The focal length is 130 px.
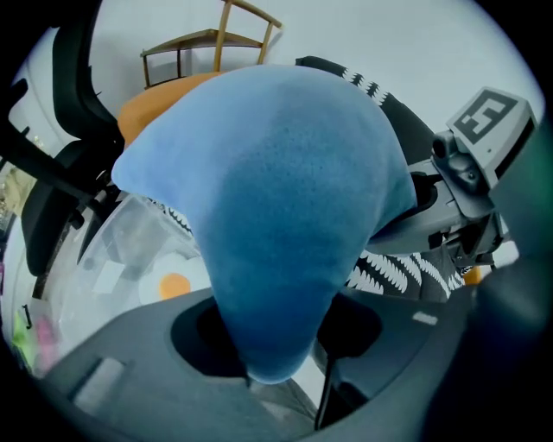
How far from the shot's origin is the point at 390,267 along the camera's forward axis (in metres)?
0.25

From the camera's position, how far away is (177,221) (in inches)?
10.04

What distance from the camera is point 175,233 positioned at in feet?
0.93

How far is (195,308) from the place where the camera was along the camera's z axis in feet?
0.16

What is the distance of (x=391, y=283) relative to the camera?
0.781ft

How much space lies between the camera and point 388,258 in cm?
25.2

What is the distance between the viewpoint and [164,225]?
0.926 feet

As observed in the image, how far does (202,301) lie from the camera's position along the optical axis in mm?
55

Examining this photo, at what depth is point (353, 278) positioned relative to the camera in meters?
0.23
